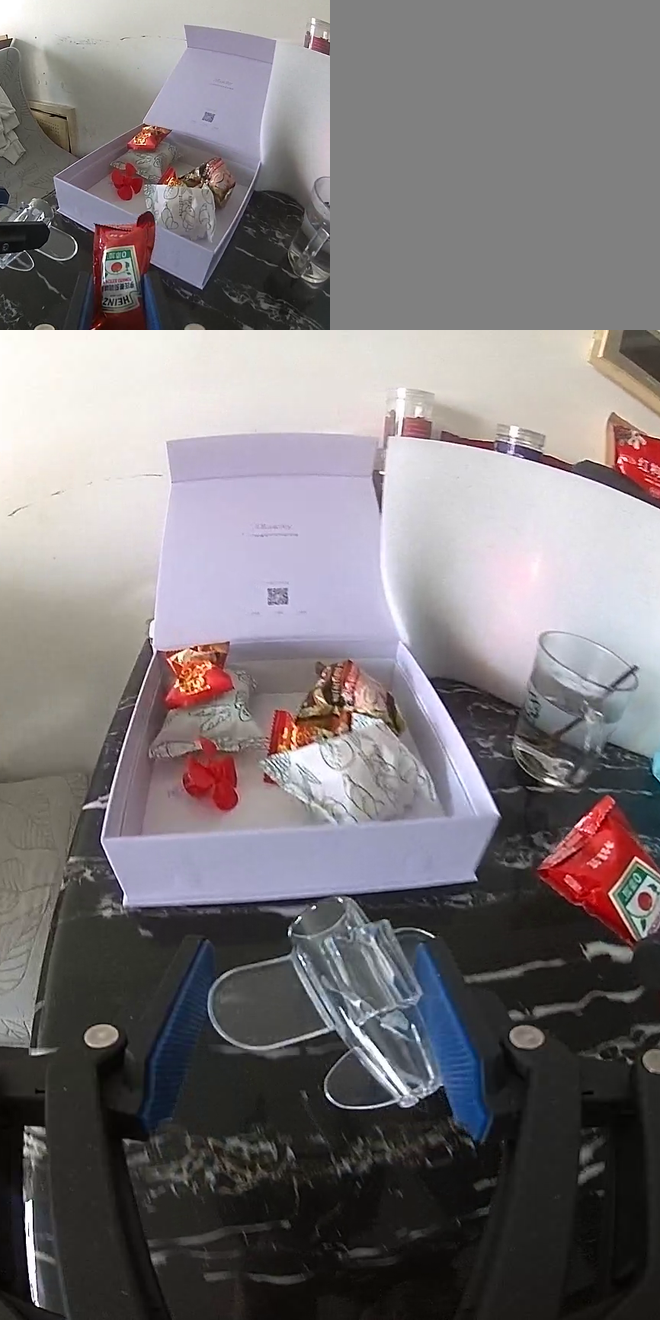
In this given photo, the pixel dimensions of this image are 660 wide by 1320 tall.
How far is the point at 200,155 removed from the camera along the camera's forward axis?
46.8 cm

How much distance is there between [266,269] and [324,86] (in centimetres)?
26.8

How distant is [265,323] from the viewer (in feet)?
0.79

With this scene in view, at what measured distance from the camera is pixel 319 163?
0.37 meters

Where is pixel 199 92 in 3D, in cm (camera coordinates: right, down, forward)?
(6.7, -13.7, 49.8)

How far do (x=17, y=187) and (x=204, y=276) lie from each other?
0.77m

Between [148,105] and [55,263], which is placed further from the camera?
[148,105]

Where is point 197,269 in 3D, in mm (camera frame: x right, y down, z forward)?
(37, 108, 267)

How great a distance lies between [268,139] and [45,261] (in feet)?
1.22

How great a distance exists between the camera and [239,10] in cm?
56.4

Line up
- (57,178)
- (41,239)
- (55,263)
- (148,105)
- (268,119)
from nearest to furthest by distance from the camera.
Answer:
(41,239) → (55,263) → (57,178) → (268,119) → (148,105)

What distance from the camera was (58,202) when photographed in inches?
13.64

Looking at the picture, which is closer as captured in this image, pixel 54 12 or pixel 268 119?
pixel 268 119

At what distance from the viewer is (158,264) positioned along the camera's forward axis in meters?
0.29

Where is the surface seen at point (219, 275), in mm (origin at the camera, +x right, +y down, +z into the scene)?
(67, 125, 292)

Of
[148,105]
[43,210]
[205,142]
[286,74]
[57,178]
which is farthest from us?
[148,105]

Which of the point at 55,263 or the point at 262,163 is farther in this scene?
the point at 262,163

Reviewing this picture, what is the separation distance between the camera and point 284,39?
1.776ft

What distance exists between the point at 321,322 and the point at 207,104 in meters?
0.39

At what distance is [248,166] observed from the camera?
1.414 feet

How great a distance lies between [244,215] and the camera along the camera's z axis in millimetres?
390

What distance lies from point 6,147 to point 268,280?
0.92 meters

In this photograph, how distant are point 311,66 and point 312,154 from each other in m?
0.13
